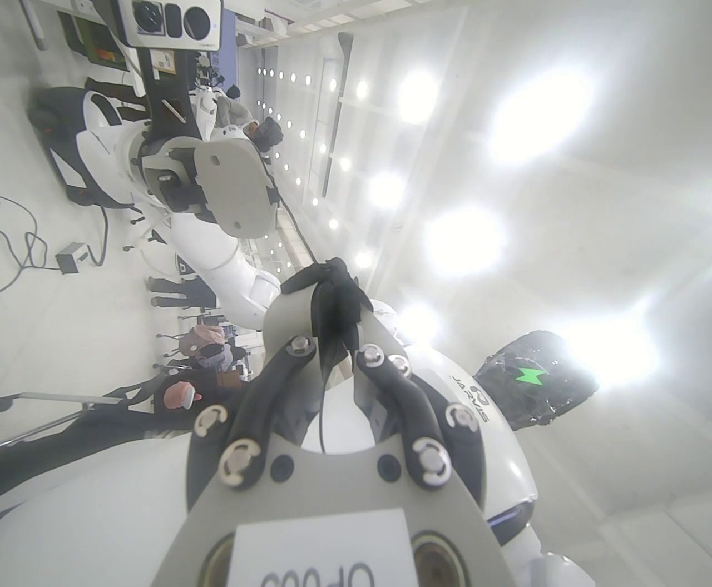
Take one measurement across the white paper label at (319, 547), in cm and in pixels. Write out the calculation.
Physical size: about 3.4 cm
Edge pixels: (232, 547), (410, 547)
Size in the image = 410 - 232 = 178 px
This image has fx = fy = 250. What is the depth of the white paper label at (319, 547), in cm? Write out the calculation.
Distance = focal length * physical size / size in the image = 250 * 3.4 / 178 = 4.8 cm
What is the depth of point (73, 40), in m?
1.810
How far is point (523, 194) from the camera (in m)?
3.260
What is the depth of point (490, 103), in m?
3.410
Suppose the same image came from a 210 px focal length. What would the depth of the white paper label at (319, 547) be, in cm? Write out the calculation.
Distance = focal length * physical size / size in the image = 210 * 3.4 / 178 = 4.0 cm
